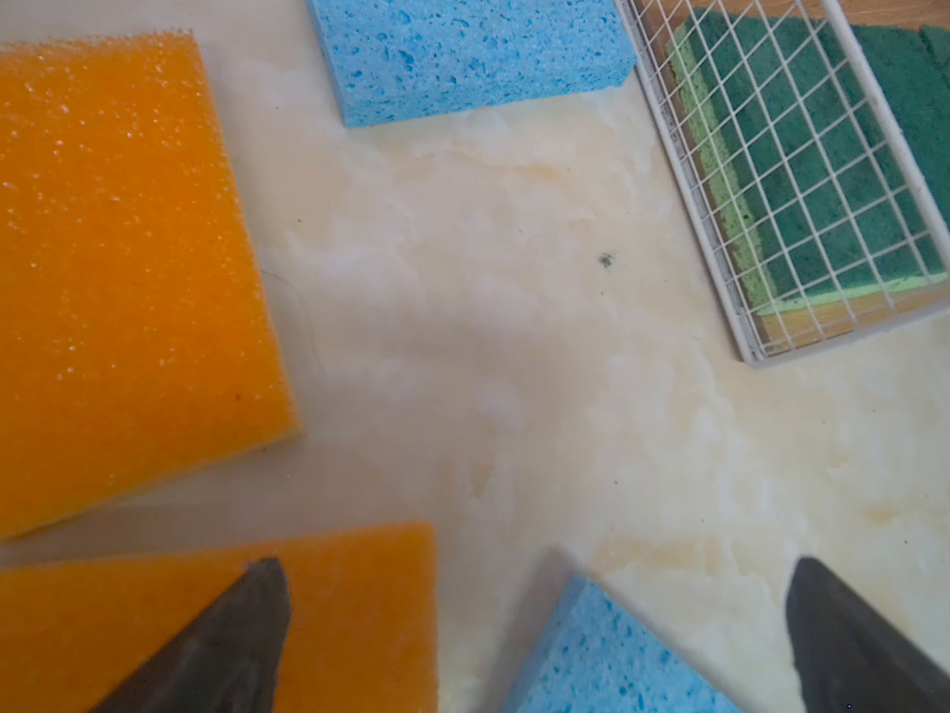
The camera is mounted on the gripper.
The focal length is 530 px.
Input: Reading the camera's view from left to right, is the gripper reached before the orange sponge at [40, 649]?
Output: no
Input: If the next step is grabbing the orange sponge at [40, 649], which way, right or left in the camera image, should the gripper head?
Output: left
